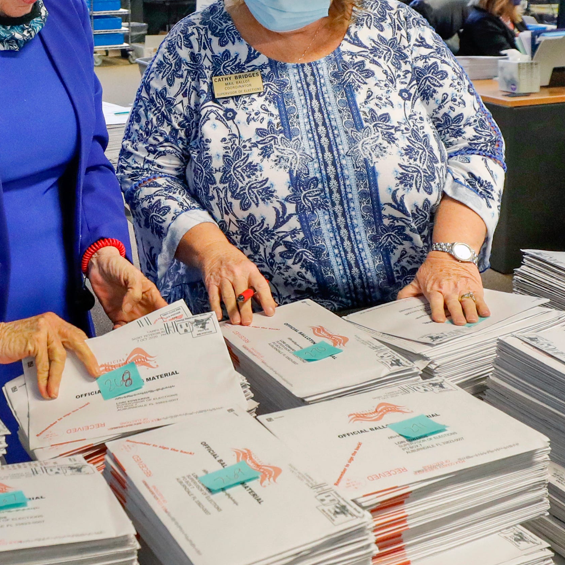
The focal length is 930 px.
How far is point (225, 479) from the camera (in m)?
0.960
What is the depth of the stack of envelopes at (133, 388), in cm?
120.9
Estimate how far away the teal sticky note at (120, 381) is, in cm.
121.6
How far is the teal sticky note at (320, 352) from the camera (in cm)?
131.8
